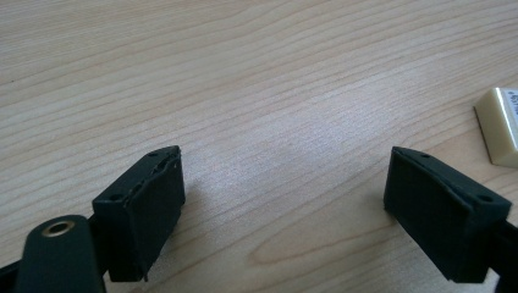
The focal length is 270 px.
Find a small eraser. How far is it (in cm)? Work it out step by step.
Position in the image: (497, 105)
Opposite edges: (496, 88), (496, 164)
Span in the image = 164 - 88 = 76 px
Real span ≈ 3.3 cm
Distance = focal length * real span / span in the image = 270 * 3.3 / 76 = 11.7 cm
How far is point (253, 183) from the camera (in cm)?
10.6
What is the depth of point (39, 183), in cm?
10.6
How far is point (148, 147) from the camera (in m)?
0.114
